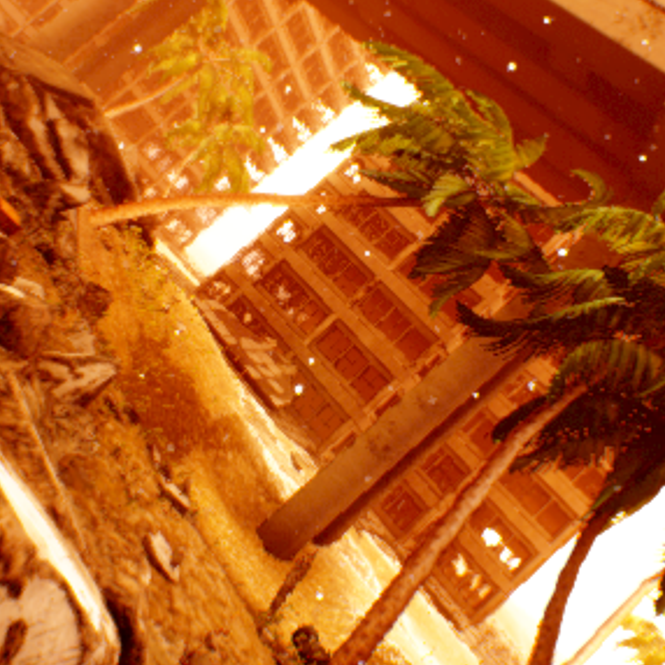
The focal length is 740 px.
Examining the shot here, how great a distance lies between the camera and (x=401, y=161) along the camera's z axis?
60.5 ft

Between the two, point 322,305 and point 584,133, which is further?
point 322,305

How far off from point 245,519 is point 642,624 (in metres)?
34.4

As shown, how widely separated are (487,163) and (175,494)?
1093 cm

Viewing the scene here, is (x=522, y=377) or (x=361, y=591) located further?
(x=522, y=377)

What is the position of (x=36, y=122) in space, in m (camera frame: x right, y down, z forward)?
(-5.42, -3.87, 13.05)

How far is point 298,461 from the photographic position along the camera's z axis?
3150cm

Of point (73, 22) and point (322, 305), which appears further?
point (322, 305)

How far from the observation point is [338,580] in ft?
81.8

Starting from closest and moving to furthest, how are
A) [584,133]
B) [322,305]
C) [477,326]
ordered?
[477,326]
[584,133]
[322,305]

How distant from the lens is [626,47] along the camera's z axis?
71.0 ft

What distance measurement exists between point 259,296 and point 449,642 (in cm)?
1968

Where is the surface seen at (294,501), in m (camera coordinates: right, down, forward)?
(-1.25, 5.08, 23.34)

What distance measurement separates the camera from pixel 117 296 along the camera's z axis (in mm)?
19575

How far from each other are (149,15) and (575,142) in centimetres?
2128

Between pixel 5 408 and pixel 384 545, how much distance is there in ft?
101

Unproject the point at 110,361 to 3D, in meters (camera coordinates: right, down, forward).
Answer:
(-2.39, 0.28, 7.90)

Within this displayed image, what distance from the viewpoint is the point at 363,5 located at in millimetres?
34146

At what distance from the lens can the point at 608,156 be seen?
2737cm

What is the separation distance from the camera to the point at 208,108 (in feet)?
133

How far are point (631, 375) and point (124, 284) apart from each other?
12972 millimetres

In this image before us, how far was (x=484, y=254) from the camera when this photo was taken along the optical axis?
1619 cm

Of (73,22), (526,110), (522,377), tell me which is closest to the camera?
(526,110)
